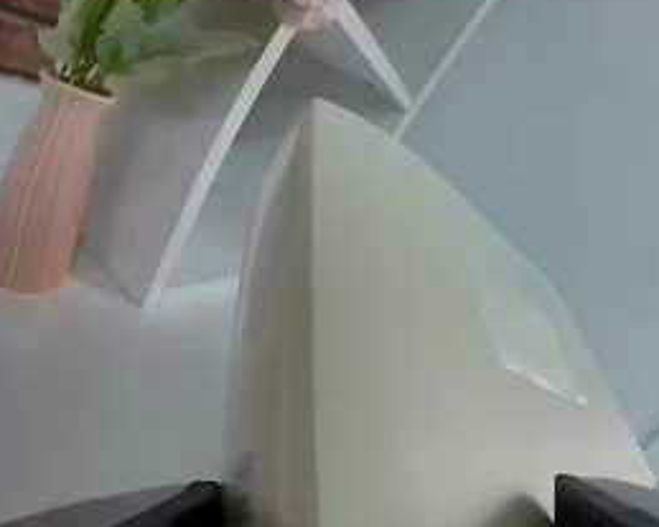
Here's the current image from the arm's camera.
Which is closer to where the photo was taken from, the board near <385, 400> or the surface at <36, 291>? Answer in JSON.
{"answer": "board near <385, 400>"}

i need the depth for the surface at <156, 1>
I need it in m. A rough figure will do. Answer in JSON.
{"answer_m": 0.15}

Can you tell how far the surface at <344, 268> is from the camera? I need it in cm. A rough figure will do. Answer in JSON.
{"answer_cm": 10}

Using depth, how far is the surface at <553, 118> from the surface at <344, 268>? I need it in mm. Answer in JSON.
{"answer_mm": 762}

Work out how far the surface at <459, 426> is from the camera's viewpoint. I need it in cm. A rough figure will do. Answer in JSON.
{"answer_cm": 9}

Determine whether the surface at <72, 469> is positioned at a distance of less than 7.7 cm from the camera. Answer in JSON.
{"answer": false}

